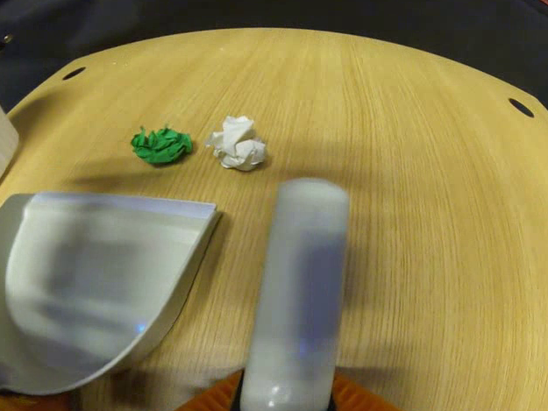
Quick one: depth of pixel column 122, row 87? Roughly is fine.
11 inches.
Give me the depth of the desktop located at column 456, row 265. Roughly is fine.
6 inches.
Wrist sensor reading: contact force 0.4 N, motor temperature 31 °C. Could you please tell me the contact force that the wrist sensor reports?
The reported contact force is 0.4 N.
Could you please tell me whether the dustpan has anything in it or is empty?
It looks empty.
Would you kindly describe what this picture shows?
A light wooden tabletop holds a pale dustpan and two small wads, one green and one white, with a long pale handle-like object in the foreground.
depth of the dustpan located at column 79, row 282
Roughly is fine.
6 inches.
